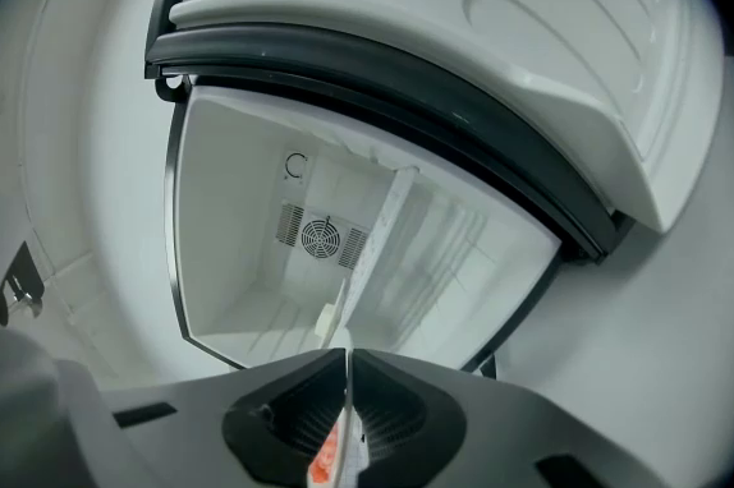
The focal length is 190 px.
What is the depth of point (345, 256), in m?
0.41
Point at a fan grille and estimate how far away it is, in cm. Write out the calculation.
Pixel: (320, 236)
Edges: (302, 239), (339, 239)
Size in pixels = 339 - 302 = 37 px
Real size ≈ 7.7 cm
Distance = focal length × real size / size in pixels = 190 × 7.7 / 37 = 39.5 cm
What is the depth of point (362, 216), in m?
0.37
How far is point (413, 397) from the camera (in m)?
0.06
